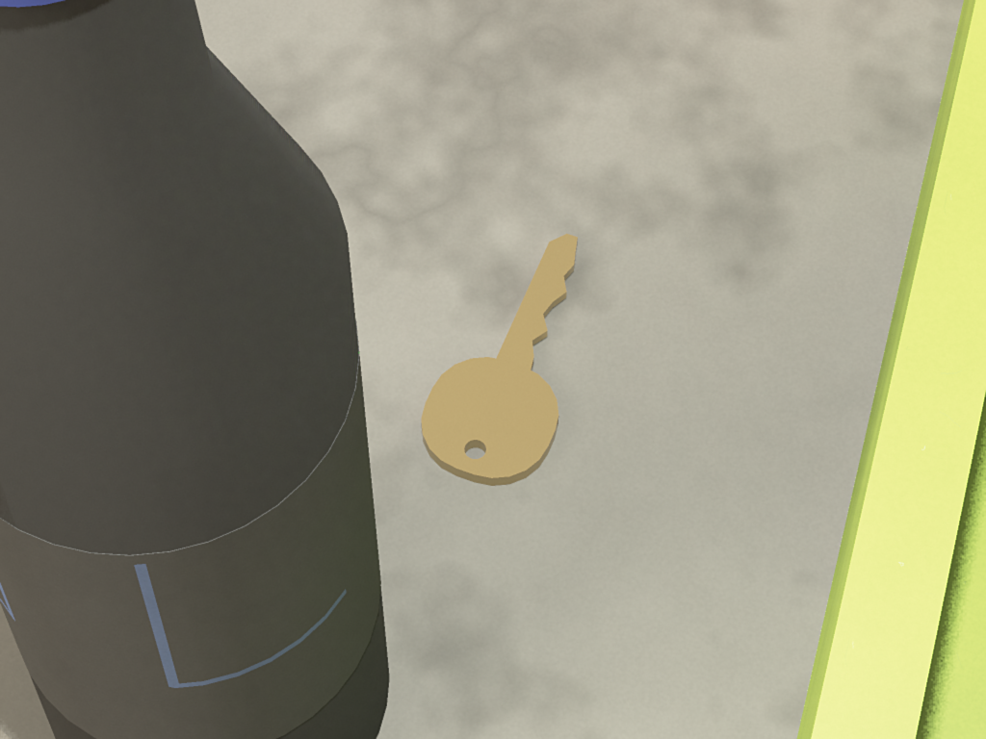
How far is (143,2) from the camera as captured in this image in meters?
0.278

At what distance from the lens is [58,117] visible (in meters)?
0.285

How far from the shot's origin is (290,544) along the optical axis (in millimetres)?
363

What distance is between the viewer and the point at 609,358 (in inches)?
19.45

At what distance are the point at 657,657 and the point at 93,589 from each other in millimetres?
137

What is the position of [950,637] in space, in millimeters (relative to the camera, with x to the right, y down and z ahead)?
(81, 47, 463)

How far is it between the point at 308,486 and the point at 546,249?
6.18 inches

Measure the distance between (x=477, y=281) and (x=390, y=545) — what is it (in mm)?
58

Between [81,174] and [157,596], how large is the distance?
8.3 centimetres

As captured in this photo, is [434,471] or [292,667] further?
[434,471]

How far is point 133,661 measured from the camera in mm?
379

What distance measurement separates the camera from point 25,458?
327 millimetres

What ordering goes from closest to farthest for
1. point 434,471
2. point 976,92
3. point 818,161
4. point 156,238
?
point 156,238, point 976,92, point 434,471, point 818,161

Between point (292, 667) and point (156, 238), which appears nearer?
point (156, 238)

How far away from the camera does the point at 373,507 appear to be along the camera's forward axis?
0.401 meters

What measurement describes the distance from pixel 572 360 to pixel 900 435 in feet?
0.490

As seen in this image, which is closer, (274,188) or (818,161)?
(274,188)

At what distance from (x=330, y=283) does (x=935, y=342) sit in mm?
84

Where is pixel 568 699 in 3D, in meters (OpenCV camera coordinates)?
(0.013, 0.058, 0.460)

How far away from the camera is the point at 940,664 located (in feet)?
1.510

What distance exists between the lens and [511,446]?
48.1 cm

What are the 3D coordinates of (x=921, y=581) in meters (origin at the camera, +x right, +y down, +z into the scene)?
(0.056, 0.027, 0.340)

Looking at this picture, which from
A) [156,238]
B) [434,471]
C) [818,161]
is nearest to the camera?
[156,238]
